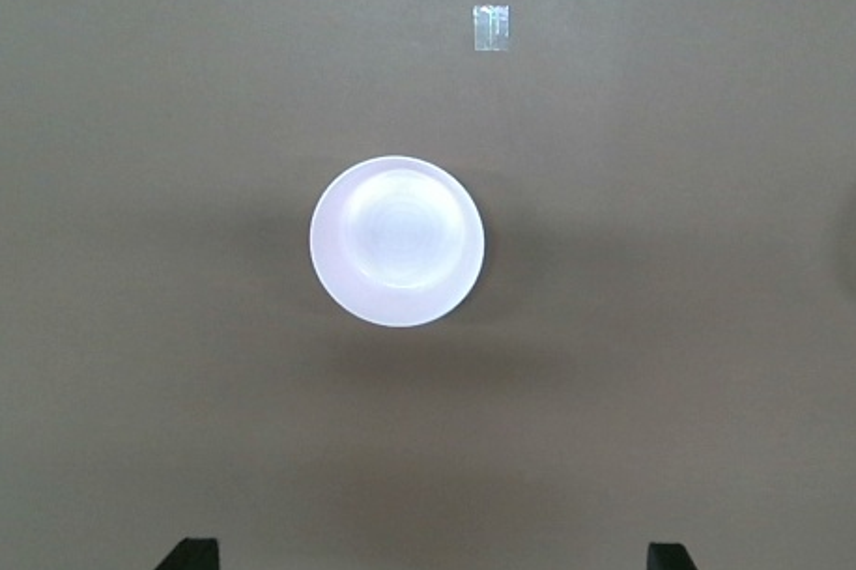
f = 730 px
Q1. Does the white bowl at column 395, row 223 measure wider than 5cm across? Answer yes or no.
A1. yes

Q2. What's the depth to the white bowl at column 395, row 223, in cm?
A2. 53.6cm

